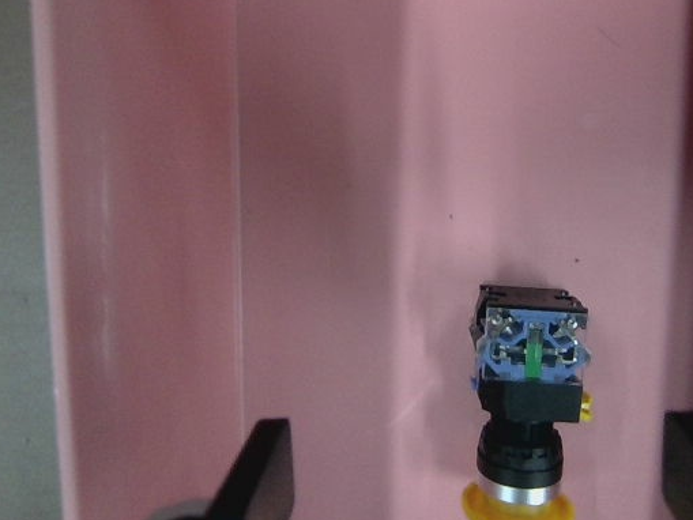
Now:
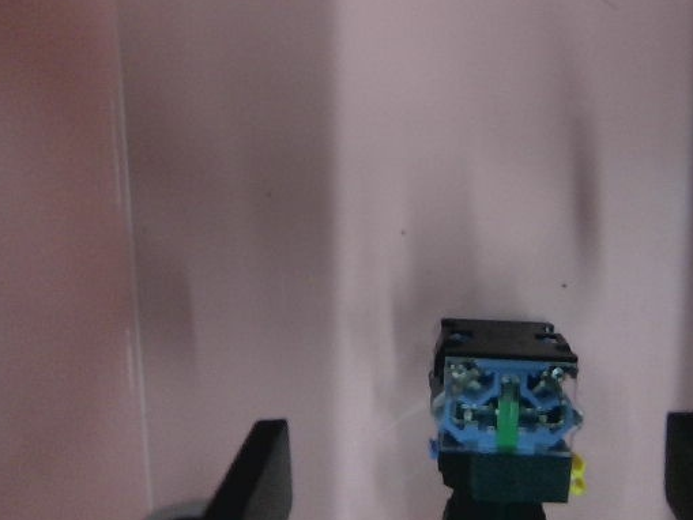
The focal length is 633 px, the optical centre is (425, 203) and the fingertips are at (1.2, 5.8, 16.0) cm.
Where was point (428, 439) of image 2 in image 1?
[469, 378]
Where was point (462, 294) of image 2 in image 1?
[496, 267]
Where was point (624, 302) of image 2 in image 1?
[624, 275]
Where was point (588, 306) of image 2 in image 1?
[595, 278]
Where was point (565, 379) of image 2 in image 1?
[578, 328]
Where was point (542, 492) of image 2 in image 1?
[559, 413]
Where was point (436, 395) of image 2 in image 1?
[478, 338]
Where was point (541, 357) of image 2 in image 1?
[560, 309]
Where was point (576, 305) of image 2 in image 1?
[586, 276]
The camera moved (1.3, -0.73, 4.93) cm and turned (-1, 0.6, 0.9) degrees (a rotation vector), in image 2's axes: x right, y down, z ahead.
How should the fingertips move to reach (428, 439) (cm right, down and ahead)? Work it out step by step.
Match in image 1: (469, 378)
Lens distortion: small
Without the rotation = (469, 378) rotated by (1, -0.6, -0.9) degrees = (465, 365)
Shift in y = 365 - 439 = -74 px
Pixels from centre = 365 - 203 = 162 px
Depth = (focal length * move down - pixels from centre * move ahead) / shift = (633 * (-0.73) - 162 * 4.93) / (-74) = (-462.09 - 798.66) / (-74) = -1260.75 / (-74) = 17.0 cm
Right of the camera = (x - centre x) * depth / focal length = (428 - 425) * 17.0 / 633 = 0.1 cm
Down from the camera = (y - centre y) * depth / focal length = (439 - 203) * 17.0 / 633 = 6.3 cm
Offset = (right, down, depth) - fingertips = (0.1, 6.3, 17.0) - (1.2, 5.8, 16.0) = (-1.1, 0.5, 1.0) cm
If I closed now, would that point be between the fingertips? maybe
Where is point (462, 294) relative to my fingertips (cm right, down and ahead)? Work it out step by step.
Match in image 1: (496, 267)
Lens distortion: small
Without the rotation = (496, 267) rotated by (1, -0.6, -0.9) degrees = (490, 255)
Shift in y = 255 - 294 = -39 px
Pixels from centre = 255 - 203 = 52 px
Depth = (focal length * move down - pixels from centre * move ahead) / shift = (633 * (-0.73) - 52 * 4.93) / (-39) = (-462.09 - 256.36) / (-39) = -718.45 / (-39) = 18.4 cm
Right of the camera = (x - centre x) * depth / focal length = (462 - 425) * 18.4 / 633 = 1.1 cm
Down from the camera = (y - centre y) * depth / focal length = (294 - 203) * 18.4 / 633 = 2.6 cm
Offset = (right, down, depth) - fingertips = (1.1, 2.6, 18.4) - (1.2, 5.8, 16.0) = (-0.1, -3.2, 2.4) cm
If I closed now, would that point be between the fingertips? no
